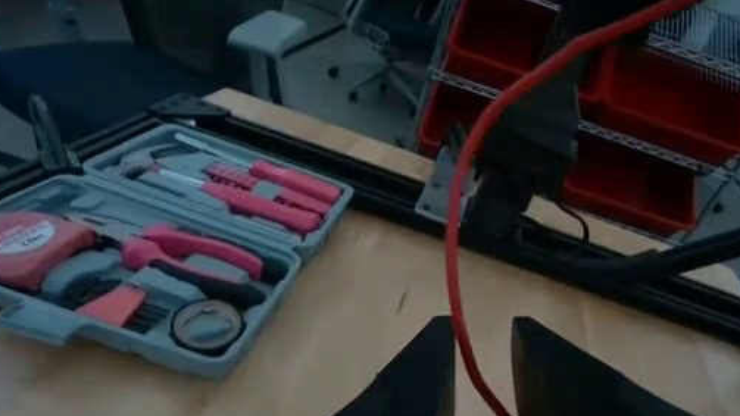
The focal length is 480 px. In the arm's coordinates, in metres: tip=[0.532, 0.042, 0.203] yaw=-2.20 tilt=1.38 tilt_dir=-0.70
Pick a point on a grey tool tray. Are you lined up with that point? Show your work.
Grey tool tray: pixel (105, 165)
Spot straight below the gripper: below the picture
Error right in the picture ≈ -0.260 m
Error up in the picture ≈ 0.299 m
Picture right, in the arm's axes = (cos(yaw), sin(yaw)) = (cos(-2.20), sin(-2.20)) = (-0.589, -0.808)
Picture up, in the arm's axes = (-sin(yaw), cos(yaw)) = (0.808, -0.589)
Move = error right · picture right + error up · picture up = -0.260 · (-0.589, -0.808) + 0.299 · (0.808, -0.589) = (0.395, 0.034) m
Target = tip + move = (0.532, 0.042) + (0.395, 0.034) = (0.927, 0.076) m
Distance to move = √(0.395² + 0.034²) = 0.396 m
Lined up (within 0.02 m)? 0.396 ≥ 0.02, so no
